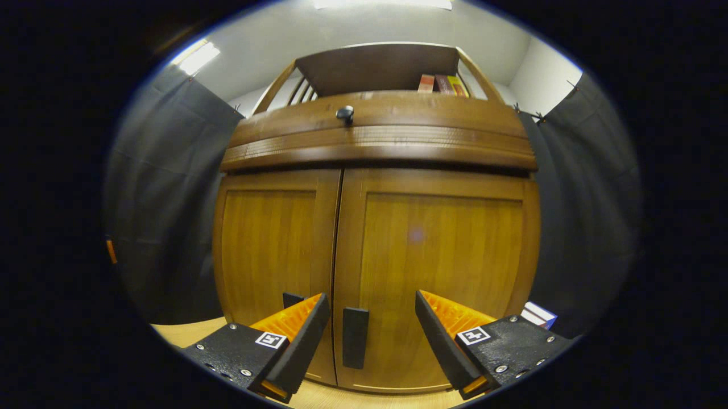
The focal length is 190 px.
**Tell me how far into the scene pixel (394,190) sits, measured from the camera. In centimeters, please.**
Roughly 21.7 cm.

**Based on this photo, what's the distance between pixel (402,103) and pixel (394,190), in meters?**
Roughly 0.159 m.

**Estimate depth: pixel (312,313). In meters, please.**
Roughly 0.108 m.

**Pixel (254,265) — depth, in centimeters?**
Roughly 23.9 cm.

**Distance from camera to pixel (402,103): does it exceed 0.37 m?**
Nope.

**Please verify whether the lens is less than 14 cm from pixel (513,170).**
Nope.

